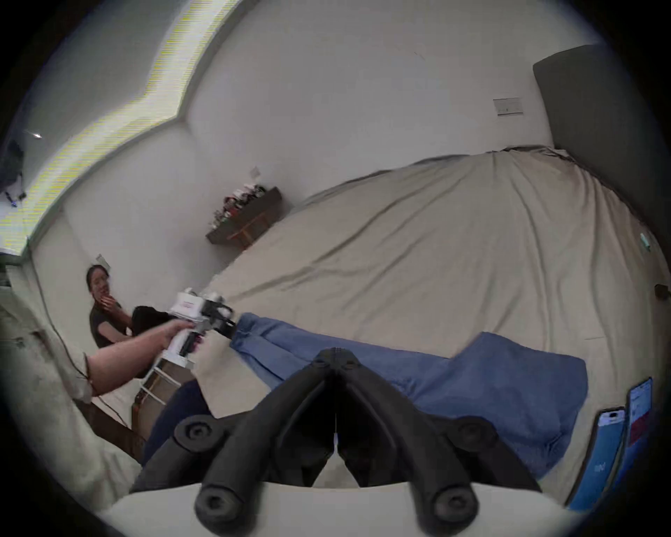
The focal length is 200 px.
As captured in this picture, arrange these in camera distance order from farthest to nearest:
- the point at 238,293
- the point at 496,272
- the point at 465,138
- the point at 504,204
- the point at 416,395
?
the point at 465,138
the point at 238,293
the point at 504,204
the point at 496,272
the point at 416,395

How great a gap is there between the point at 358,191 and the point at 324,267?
2.416 ft

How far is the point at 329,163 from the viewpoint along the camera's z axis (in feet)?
4.667

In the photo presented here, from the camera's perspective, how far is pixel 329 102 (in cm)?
105.3

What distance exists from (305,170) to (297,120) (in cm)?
43.6

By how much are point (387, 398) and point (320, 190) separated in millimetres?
1751

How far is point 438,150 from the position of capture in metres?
0.977

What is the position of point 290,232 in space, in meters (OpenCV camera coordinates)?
(-0.247, -0.203, 1.068)

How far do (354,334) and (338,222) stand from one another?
23.10 inches

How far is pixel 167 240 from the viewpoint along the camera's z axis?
1756 mm

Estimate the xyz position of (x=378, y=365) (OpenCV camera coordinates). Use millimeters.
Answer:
(60, 135, 252)

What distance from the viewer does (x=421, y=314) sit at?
12.05 inches

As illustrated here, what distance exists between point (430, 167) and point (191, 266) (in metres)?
2.553

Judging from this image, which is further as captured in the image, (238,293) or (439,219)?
(238,293)

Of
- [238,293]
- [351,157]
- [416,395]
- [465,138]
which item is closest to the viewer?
[416,395]

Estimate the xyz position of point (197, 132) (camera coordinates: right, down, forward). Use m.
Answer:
(-1.772, -1.751, 1.742)

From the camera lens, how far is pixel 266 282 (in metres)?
0.684

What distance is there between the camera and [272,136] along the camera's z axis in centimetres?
144.0

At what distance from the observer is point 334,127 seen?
118.0cm

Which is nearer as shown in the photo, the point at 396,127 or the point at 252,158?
the point at 396,127

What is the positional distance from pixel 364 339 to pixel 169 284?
2.441 metres

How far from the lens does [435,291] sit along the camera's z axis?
325 millimetres

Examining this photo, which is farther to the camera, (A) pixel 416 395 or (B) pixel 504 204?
(B) pixel 504 204
